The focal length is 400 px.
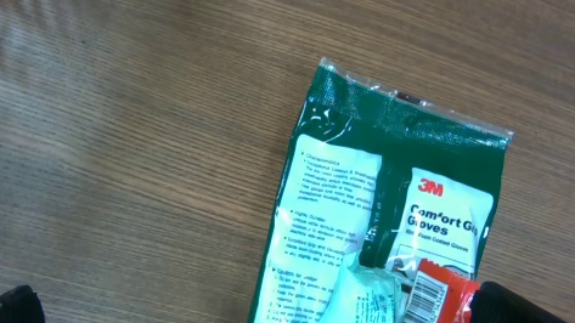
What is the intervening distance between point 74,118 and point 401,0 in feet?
0.718

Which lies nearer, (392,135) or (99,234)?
(99,234)

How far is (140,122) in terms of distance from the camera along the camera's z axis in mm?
223

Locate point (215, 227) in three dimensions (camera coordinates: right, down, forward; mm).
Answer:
(-41, 38, 224)

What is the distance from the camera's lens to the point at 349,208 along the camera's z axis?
22.5 centimetres

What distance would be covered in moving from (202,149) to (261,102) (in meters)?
0.046

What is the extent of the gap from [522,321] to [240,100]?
19.0 centimetres

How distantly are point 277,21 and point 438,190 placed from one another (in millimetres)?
142

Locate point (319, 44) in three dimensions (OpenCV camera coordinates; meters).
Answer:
(0.020, -0.074, 0.252)

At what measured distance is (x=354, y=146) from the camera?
23.4 centimetres

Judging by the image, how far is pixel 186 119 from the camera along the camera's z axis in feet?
0.751

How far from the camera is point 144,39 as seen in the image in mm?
229

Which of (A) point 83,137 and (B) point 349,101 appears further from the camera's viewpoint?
(B) point 349,101

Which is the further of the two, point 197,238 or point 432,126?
point 432,126

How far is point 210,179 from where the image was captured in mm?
227

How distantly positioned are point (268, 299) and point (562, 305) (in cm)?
20.1

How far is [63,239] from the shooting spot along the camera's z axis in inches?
8.13

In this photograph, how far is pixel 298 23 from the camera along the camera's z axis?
0.251 m

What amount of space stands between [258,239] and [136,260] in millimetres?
69

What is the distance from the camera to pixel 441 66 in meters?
0.268

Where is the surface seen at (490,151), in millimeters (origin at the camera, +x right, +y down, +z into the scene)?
(130, -7, 259)
